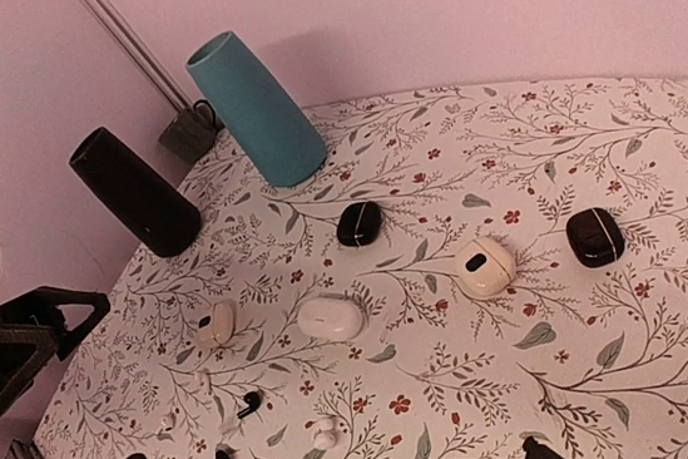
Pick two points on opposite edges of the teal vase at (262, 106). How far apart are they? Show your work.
True span ≈ 8.4 cm
Opposite edges: (230, 131), (284, 90)
Span in pixels = √((284 − 230)² + (131 − 90)²) = 68 px
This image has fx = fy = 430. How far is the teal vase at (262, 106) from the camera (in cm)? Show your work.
Depth = focal length × true span ÷ span in pixels = 430 × 8.4 ÷ 68 = 53.1 cm
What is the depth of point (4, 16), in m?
0.499
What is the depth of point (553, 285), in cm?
31.9
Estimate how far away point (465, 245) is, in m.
0.363
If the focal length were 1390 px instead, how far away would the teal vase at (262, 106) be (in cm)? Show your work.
Depth = focal length × true span ÷ span in pixels = 1390 × 8.4 ÷ 68 = 171.7 cm
